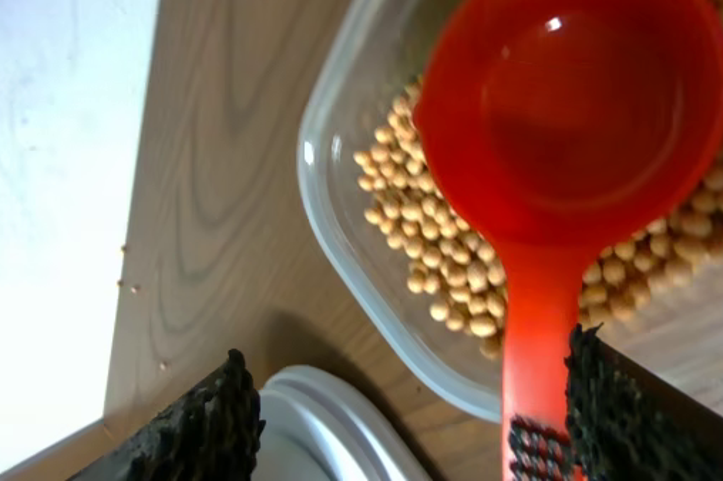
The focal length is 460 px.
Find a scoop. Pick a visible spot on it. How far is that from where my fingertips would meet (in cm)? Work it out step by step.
Where the fingertips would meet: at (394, 391), depth ≈ 9.5 cm
Scoop: at (585, 90), depth ≈ 11.1 cm
Forward = object depth - fingertip depth = 11.1 - 9.5 = 1.6 cm
Right of the fingertips ≈ 4.6 cm
Down from the fingertips ≈ -6.7 cm
Total distance = √(forward² + right² + down²) = √(1.6² + 4.6² + (-6.7)²) = 8.3 cm
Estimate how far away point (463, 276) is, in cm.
14.7
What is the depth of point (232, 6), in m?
0.268
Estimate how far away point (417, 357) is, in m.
0.145
